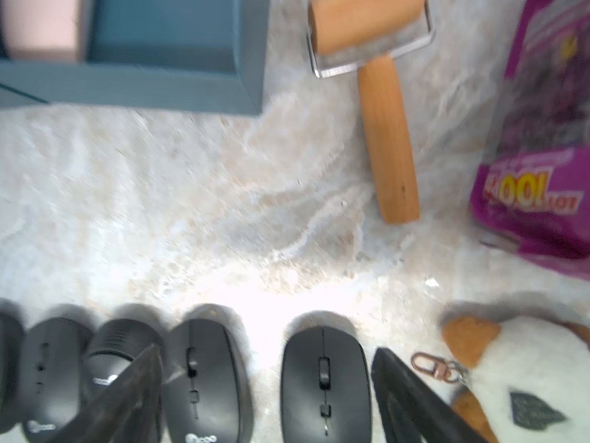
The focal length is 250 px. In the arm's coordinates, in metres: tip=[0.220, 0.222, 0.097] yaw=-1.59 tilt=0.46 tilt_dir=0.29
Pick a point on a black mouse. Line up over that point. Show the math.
Black mouse: pixel (326, 412)
Where the gripper would land: (293, 291)
Gap right in the picture ≈ 0.023 m
Gap up in the picture ≈ -0.064 m
Picture right, in the arm's axes = (cos(yaw), sin(yaw)) = (cos(-1.59), sin(-1.59)) = (-0.019, -1.000)
Picture up, in the arm's axes = (-sin(yaw), cos(yaw)) = (1.000, -0.019)
Move = gap right · picture right + gap up · picture up = 0.023 · (-0.019, -1.000) + (-0.064) · (1.000, -0.019) = (-0.064, -0.022) m
Target = tip + move = (0.220, 0.222) + (-0.064, -0.022) = (0.156, 0.200) m
Distance to move = √((-0.064)² + (-0.022)²) = 0.068 m
Lined up before moving (within 0.02 m)? 0.068 ≥ 0.02, so no
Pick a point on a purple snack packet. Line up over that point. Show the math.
Purple snack packet: pixel (559, 192)
Where the gripper would land: (293, 291)
Gap right in the picture ≈ 0.120 m
Gap up in the picture ≈ 0.063 m
Picture right, in the arm's axes = (cos(yaw), sin(yaw)) = (cos(-1.59), sin(-1.59)) = (-0.019, -1.000)
Picture up, in the arm's axes = (-sin(yaw), cos(yaw)) = (1.000, -0.019)
Move = gap right · picture right + gap up · picture up = 0.120 · (-0.019, -1.000) + 0.063 · (1.000, -0.019) = (0.061, -0.121) m
Target = tip + move = (0.220, 0.222) + (0.061, -0.121) = (0.281, 0.101) m
Distance to move = √(0.061² + (-0.121)²) = 0.136 m
Lined up before moving (within 0.02 m)? 0.136 ≥ 0.02, so no
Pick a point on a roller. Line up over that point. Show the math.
Roller: pixel (348, 20)
Where the gripper would land: (293, 291)
Gap right in the picture ≈ 0.032 m
Gap up in the picture ≈ 0.157 m
Picture right, in the arm's axes = (cos(yaw), sin(yaw)) = (cos(-1.59), sin(-1.59)) = (-0.019, -1.000)
Picture up, in the arm's axes = (-sin(yaw), cos(yaw)) = (1.000, -0.019)
Move = gap right · picture right + gap up · picture up = 0.032 · (-0.019, -1.000) + 0.157 · (1.000, -0.019) = (0.156, -0.035) m
Target = tip + move = (0.220, 0.222) + (0.156, -0.035) = (0.376, 0.187) m
Distance to move = √(0.156² + (-0.035)²) = 0.160 m
Lined up before moving (within 0.02 m)? 0.160 ≥ 0.02, so no
